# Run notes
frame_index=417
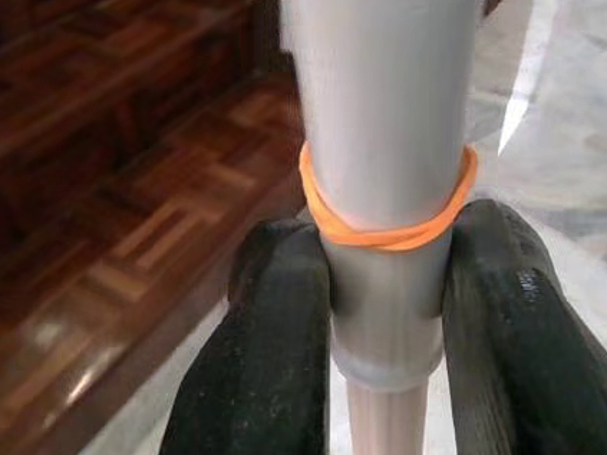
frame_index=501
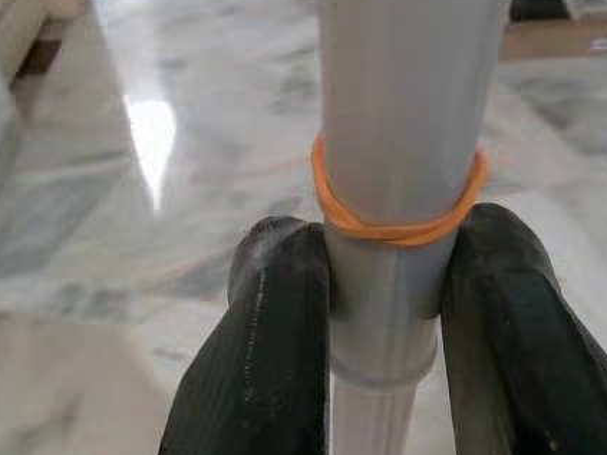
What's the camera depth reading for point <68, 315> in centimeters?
103.8cm
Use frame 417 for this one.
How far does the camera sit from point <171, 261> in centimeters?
85.4cm
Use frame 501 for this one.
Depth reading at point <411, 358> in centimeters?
10.4cm
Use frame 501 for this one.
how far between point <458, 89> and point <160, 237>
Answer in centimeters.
114.1cm
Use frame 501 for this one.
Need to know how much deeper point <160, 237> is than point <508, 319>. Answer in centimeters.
109.9cm
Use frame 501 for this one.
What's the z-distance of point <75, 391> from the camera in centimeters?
93.4cm
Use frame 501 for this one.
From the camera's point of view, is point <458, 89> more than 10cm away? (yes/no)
no
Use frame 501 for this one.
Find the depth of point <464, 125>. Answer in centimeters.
6.8cm
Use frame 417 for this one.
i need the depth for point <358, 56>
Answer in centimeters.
6.1cm
